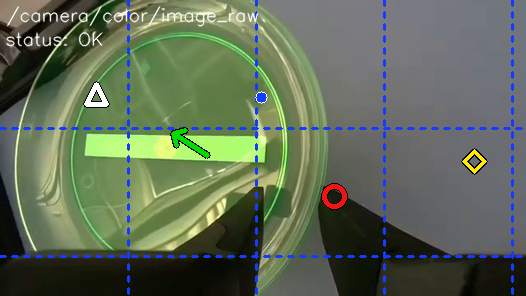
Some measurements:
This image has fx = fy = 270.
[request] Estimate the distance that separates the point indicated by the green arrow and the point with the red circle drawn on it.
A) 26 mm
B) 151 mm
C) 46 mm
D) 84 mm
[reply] D
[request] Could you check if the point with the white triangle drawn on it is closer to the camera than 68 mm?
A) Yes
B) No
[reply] B
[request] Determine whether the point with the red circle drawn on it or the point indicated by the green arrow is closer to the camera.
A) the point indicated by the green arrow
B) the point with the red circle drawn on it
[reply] B
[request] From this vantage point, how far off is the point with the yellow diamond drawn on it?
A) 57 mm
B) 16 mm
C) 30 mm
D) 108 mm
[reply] D
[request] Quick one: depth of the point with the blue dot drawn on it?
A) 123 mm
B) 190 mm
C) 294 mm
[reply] A
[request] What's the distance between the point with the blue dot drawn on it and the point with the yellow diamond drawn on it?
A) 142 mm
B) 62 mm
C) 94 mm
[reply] C
